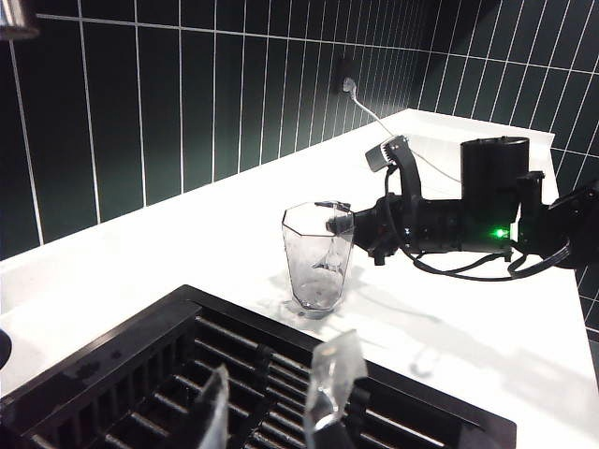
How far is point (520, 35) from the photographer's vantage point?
168.0cm

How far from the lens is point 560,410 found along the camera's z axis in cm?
43.7

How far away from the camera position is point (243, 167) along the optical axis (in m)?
0.823

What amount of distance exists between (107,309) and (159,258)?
0.410ft

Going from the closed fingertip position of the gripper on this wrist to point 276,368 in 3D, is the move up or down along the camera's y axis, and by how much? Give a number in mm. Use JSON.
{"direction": "down", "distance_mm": 116}

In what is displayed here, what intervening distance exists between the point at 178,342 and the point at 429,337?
295 mm

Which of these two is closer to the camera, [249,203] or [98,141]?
[98,141]

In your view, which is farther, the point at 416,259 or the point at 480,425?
the point at 416,259

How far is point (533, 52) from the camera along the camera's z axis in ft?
5.512

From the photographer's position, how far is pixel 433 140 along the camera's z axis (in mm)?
1555

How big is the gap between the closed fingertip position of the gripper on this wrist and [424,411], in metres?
0.369

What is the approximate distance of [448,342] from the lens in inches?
20.17

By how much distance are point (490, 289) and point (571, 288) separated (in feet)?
0.468

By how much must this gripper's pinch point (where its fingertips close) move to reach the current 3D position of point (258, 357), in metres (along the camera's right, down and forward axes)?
(-0.044, 0.106, 0.369)

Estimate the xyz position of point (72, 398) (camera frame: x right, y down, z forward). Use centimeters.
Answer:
(-20.0, 14.7, 36.3)

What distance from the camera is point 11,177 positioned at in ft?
1.423

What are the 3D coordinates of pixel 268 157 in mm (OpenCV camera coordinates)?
(-83, -144, 895)

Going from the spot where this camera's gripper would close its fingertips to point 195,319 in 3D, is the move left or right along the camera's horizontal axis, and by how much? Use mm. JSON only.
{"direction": "left", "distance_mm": 121}

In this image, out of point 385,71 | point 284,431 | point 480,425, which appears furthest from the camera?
point 385,71

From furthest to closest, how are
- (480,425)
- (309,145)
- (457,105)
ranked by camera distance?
1. (457,105)
2. (309,145)
3. (480,425)

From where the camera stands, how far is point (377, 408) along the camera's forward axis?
431mm

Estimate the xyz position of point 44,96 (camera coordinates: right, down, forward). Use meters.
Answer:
(-0.272, -0.133, 0.441)

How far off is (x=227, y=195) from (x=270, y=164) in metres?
0.173

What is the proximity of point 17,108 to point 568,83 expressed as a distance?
72.85 inches

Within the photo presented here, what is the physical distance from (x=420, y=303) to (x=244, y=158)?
0.433 m

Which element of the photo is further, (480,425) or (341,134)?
(341,134)

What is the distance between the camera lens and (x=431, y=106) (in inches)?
74.98
